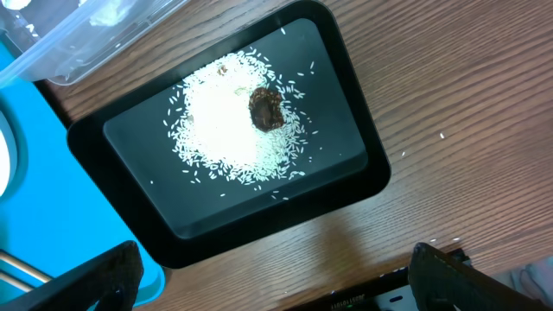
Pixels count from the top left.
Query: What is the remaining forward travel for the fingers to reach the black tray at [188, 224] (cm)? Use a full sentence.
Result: The remaining forward travel before the fingers are even with the black tray at [188, 224] is 20.2 centimeters.
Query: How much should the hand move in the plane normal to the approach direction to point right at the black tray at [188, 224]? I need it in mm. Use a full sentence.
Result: To center the black tray at [188, 224] on the tool axis, the gripper moves 105 millimeters to the left and 148 millimeters down.
